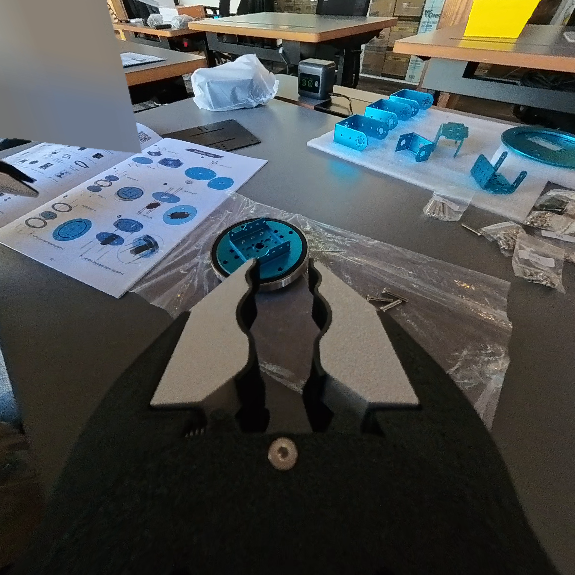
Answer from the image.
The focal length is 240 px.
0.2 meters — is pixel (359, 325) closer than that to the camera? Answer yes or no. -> yes
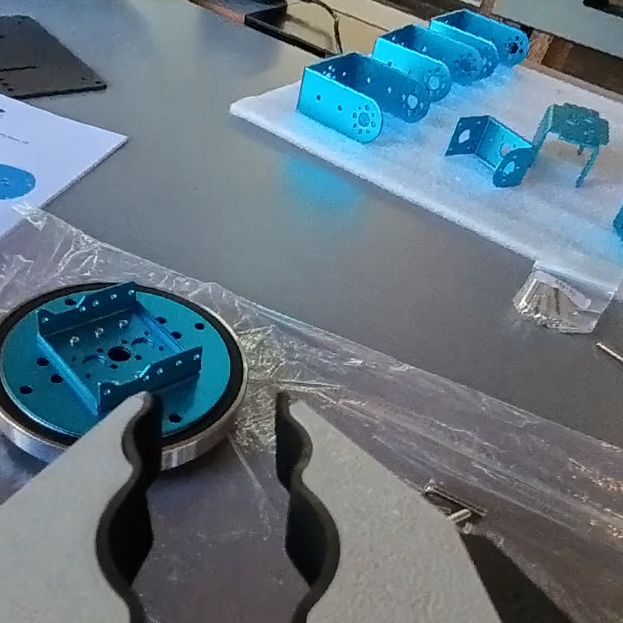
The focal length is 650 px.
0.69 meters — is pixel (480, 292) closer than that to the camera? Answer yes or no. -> yes
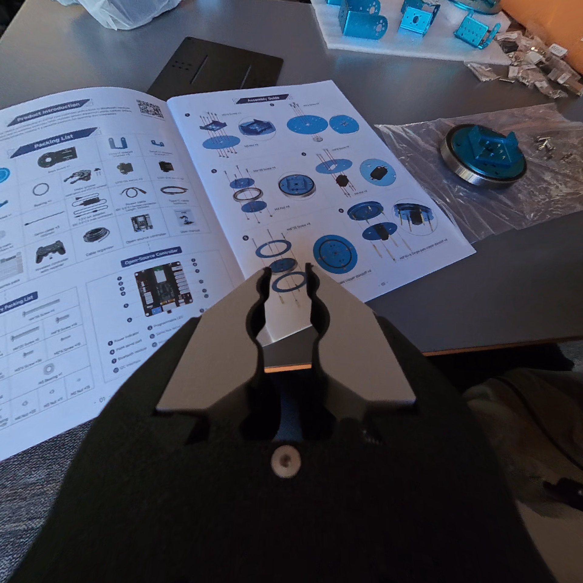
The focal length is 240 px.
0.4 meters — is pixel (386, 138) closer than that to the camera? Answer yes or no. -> yes
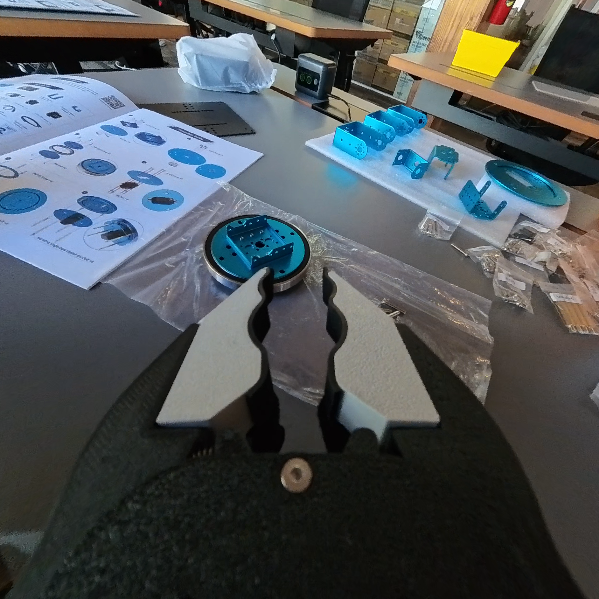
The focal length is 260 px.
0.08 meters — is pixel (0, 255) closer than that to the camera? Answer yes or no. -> no
